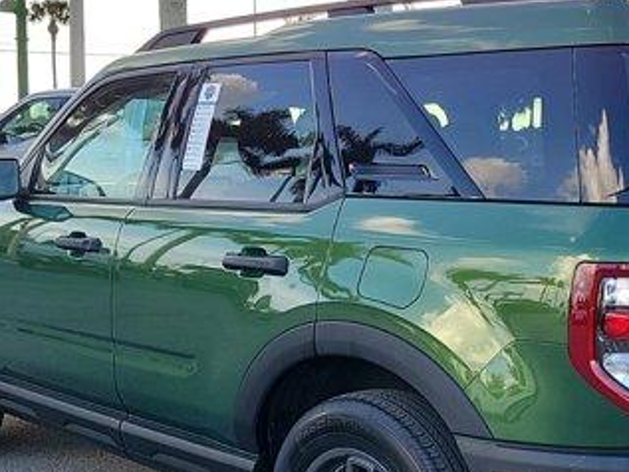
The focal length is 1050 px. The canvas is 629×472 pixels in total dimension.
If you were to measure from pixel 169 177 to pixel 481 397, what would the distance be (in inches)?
61.8

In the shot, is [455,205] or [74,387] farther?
[74,387]

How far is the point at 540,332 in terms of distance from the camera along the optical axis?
251 centimetres

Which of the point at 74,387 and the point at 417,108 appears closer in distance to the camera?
the point at 417,108

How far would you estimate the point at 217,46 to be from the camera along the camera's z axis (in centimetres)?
374

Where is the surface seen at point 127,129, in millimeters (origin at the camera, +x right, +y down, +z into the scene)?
(-692, -393, 4066)

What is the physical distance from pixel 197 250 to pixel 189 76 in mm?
702

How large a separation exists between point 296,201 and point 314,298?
35 centimetres

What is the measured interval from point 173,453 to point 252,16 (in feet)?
5.24

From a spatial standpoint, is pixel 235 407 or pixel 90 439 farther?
pixel 90 439

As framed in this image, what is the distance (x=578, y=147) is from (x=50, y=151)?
250cm

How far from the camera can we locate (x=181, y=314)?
11.5 feet

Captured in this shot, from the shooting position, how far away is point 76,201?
4.13m

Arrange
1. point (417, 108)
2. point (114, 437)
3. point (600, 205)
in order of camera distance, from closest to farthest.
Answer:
1. point (600, 205)
2. point (417, 108)
3. point (114, 437)

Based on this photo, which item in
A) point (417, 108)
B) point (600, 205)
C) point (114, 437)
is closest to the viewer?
point (600, 205)

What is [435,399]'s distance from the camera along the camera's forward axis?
2.73m

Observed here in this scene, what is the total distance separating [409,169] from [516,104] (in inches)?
14.3

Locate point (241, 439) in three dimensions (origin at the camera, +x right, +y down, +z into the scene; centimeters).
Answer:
(-23, 65, 337)

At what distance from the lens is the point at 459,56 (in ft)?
9.69

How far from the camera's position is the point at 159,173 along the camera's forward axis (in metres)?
3.79

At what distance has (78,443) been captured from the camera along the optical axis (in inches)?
206

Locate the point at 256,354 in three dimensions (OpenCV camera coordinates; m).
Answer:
(-0.17, 0.36, 3.22)

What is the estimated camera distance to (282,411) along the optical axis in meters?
3.35
